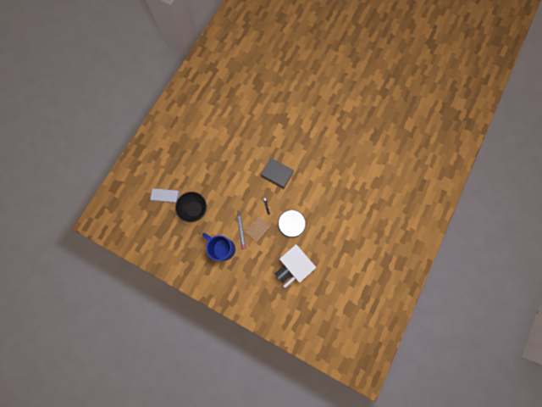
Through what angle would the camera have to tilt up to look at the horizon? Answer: approx. 79 degrees
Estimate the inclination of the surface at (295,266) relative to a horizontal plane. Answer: approx. 0 degrees
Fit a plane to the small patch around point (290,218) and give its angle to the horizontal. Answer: approx. 0 degrees
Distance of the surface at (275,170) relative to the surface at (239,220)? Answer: approx. 193mm
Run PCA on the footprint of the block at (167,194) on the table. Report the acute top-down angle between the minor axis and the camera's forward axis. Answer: approx. 5 degrees
